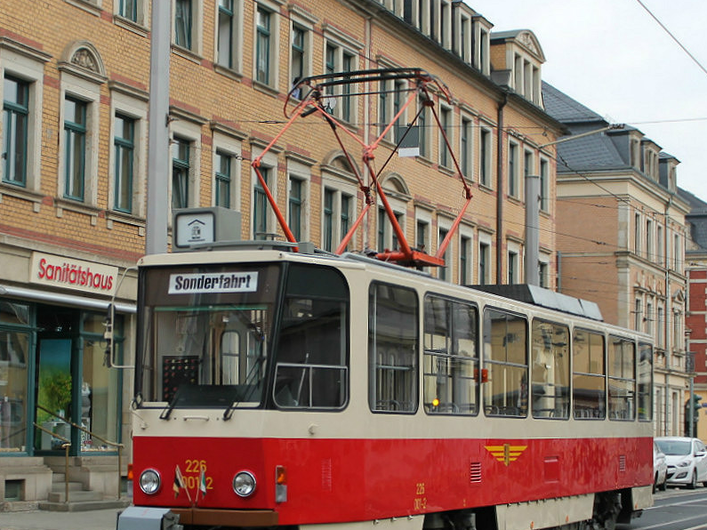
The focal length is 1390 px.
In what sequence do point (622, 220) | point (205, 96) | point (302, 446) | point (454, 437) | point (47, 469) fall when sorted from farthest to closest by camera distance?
point (622, 220), point (205, 96), point (47, 469), point (454, 437), point (302, 446)

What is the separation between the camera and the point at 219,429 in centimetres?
1147

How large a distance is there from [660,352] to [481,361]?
179 ft

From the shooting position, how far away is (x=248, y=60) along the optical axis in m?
29.5

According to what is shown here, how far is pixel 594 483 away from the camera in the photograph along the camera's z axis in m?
18.4

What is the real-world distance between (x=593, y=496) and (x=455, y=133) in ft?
78.2

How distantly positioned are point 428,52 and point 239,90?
11902mm

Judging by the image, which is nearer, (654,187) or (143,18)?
(143,18)

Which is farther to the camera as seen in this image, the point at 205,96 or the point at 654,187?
the point at 654,187

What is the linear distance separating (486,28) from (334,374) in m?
34.5

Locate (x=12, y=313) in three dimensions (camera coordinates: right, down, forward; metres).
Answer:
(-5.46, 0.78, 22.23)

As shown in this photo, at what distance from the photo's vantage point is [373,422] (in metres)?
12.3

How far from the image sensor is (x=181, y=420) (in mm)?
11665

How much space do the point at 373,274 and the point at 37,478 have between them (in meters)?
11.8

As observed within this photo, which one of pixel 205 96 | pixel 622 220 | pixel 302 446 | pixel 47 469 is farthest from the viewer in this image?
pixel 622 220

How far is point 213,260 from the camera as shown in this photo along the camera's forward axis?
11.8 m

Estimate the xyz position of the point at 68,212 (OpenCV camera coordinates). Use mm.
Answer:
(-4816, -878, 23411)

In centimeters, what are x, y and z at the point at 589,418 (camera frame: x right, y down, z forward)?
(308, 200, 1829)

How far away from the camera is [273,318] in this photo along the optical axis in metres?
11.5

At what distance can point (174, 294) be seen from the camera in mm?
11964

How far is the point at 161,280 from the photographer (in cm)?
1208

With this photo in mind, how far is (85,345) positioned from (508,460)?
36.0ft
